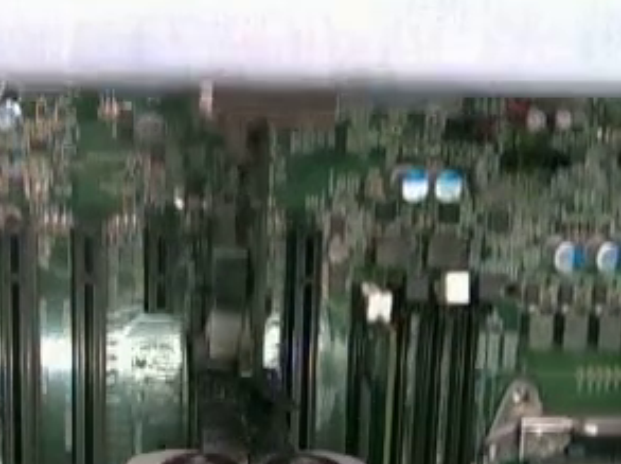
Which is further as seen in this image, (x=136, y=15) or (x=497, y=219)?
(x=497, y=219)

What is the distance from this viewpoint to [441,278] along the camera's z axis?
240 mm

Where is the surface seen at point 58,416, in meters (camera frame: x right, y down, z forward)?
(-0.074, 0.054, 0.245)

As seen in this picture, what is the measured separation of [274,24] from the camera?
0.083 m

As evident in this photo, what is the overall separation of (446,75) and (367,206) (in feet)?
0.522

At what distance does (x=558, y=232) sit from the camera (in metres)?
0.257

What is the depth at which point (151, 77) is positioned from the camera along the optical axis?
0.083 metres

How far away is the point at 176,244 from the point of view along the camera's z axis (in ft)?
0.784

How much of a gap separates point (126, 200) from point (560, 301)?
132 mm

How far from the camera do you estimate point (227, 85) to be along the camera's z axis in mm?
85

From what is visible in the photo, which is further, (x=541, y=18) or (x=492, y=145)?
(x=492, y=145)

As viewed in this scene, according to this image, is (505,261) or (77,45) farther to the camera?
(505,261)

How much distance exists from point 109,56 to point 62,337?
174 mm

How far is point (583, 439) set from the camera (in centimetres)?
27.0

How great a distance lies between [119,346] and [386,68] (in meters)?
0.177

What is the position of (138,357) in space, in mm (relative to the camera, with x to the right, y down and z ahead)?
(-50, 36, 245)

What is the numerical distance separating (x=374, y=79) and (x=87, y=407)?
0.615 feet

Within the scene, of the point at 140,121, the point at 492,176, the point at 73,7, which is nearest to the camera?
the point at 73,7

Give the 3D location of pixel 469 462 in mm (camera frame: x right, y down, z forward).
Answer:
(47, 69, 268)

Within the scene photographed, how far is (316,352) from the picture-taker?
0.251 meters

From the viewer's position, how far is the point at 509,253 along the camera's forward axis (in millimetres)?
256

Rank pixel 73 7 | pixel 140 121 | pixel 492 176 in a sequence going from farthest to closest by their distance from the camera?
pixel 492 176 > pixel 140 121 > pixel 73 7

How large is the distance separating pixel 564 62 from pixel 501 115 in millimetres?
157
